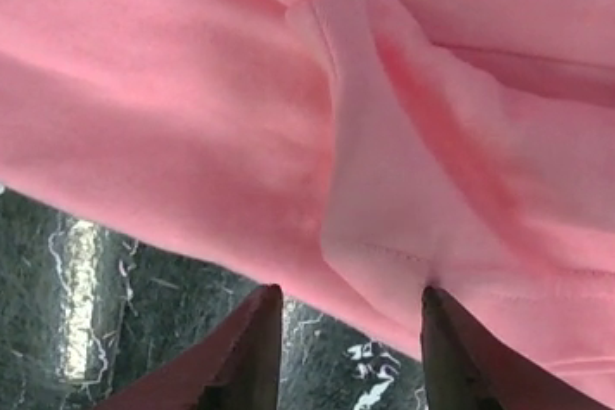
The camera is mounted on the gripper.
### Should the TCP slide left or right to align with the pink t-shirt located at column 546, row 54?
Right, that's it.

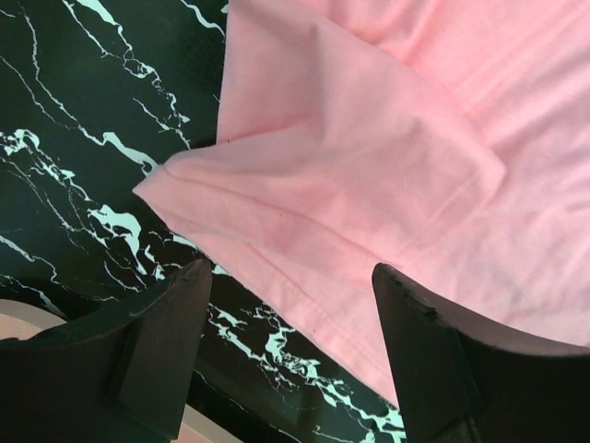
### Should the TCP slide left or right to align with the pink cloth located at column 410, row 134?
Right, that's it.

